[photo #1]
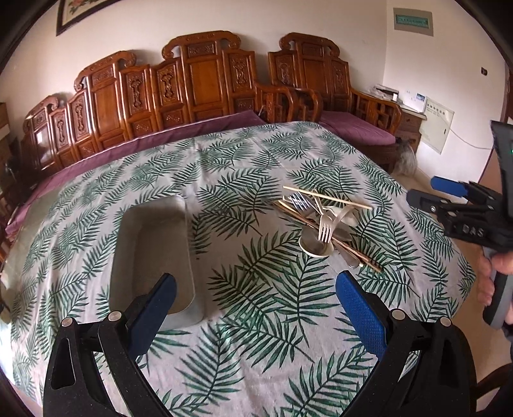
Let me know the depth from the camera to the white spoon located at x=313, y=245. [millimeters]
The depth is 288 mm.
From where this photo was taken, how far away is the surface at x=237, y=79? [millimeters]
Depth: 1066 mm.
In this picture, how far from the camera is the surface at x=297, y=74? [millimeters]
Depth: 1129 mm.
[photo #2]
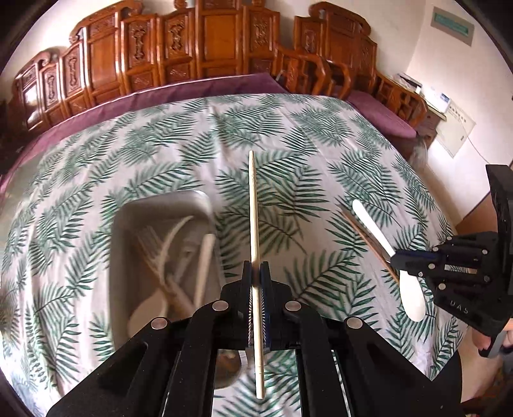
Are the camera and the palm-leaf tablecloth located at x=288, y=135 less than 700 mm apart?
Yes.
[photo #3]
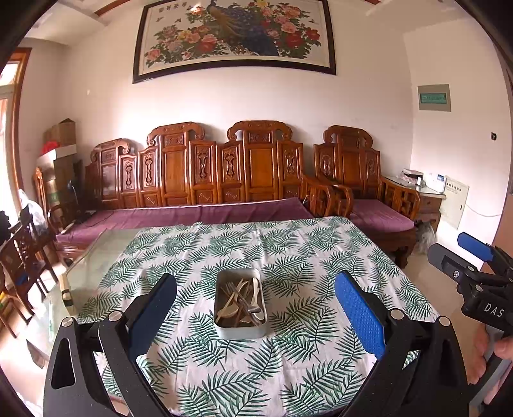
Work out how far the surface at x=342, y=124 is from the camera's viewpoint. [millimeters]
Maybe 1505 mm.
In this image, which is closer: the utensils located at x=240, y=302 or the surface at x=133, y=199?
The utensils located at x=240, y=302 are nearer the lens.
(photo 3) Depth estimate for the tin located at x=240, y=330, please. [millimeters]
It's 379 mm away.
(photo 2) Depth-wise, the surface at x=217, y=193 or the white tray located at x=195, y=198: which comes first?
The white tray located at x=195, y=198 is closest.
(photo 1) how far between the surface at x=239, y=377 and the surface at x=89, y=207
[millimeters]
Just about 534 mm.
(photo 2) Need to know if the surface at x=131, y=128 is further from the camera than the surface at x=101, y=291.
Yes.
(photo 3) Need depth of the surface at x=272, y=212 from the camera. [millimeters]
Its depth is about 1347 mm.
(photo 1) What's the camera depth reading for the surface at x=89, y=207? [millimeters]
About 394 mm.
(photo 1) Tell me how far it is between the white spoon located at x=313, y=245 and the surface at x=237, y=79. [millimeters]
My estimate is 1252 mm.
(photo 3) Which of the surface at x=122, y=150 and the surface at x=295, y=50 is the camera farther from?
The more distant is the surface at x=122, y=150.
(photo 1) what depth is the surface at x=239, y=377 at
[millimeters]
Close to 172 mm.
